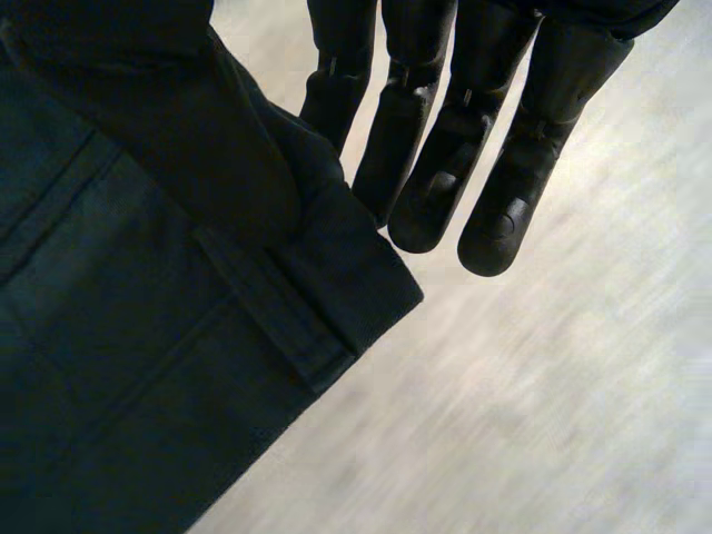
From where this photo was taken, how far away is pixel (644, 299)?
57.0 cm
In three-dimensional space, how far apart are pixel (452, 364) and pixel (644, 299)?
27.3 cm
Find the distance between pixel (694, 450) and the camera.
49.9 cm
Pixel (694, 450) is how far from pixel (562, 244)?
28.2 cm
How far into the scene is pixel (452, 364), counting from the camera?
54.1 cm
